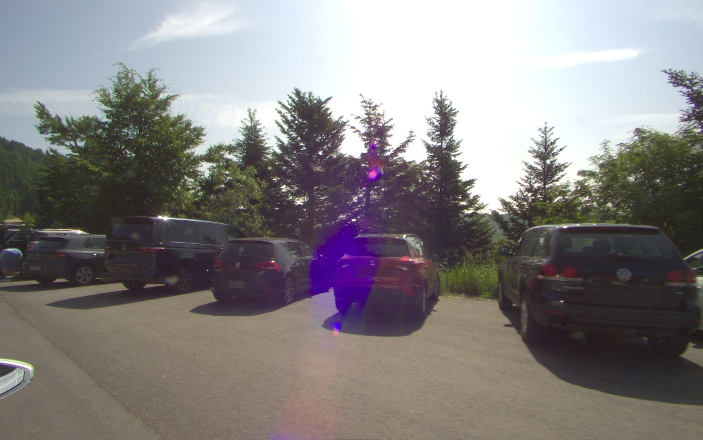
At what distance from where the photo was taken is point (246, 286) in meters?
7.29

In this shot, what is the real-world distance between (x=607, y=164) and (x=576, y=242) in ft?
25.4

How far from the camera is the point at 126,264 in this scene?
8547 mm

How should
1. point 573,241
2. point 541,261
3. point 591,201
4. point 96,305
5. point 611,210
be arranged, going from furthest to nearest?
1. point 591,201
2. point 611,210
3. point 96,305
4. point 541,261
5. point 573,241

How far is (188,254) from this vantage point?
30.7 feet

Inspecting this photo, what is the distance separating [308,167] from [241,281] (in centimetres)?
857

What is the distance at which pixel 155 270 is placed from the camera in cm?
849

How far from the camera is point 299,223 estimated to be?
587 inches

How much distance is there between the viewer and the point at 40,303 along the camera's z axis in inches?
299

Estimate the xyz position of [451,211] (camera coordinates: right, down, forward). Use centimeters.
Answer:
(523, -78, 1883)

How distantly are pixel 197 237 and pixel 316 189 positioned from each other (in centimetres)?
756

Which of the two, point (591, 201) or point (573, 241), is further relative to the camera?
point (591, 201)

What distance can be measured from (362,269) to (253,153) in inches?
701

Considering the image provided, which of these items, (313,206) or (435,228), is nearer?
(313,206)

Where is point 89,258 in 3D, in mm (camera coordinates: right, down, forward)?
(-7560, 883, 10361)

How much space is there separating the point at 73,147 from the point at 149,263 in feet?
68.4

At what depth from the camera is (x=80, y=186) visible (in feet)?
72.9

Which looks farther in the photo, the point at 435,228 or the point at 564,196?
the point at 435,228

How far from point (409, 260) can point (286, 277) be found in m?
2.84

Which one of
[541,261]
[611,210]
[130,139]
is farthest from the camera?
[130,139]

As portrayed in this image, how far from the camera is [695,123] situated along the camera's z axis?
11679 millimetres

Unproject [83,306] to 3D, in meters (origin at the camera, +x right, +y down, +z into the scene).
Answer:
(-5.46, 1.56, 7.31)

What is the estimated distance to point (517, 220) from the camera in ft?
58.4
